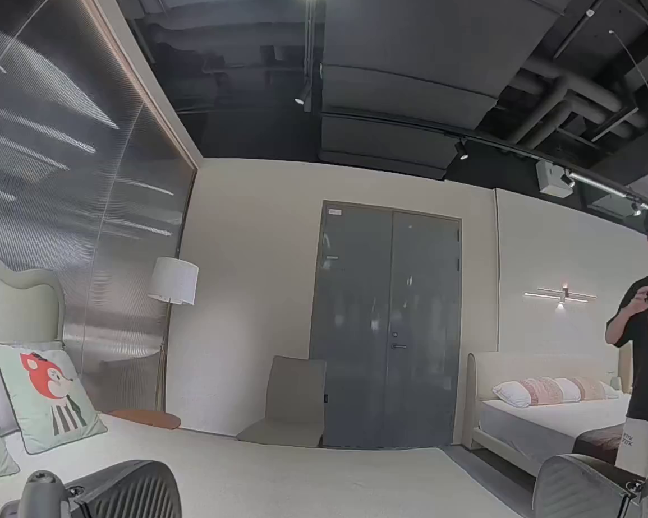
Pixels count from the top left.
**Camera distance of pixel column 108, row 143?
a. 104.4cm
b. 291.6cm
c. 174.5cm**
c.

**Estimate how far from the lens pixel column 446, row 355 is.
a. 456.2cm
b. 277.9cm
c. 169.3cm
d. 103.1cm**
b.

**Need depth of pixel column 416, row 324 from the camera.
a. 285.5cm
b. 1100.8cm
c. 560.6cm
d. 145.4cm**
a.

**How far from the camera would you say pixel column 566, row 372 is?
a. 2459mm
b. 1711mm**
a.

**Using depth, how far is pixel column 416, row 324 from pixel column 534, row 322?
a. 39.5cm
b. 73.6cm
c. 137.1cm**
c.

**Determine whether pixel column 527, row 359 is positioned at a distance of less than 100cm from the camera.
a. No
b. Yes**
a.

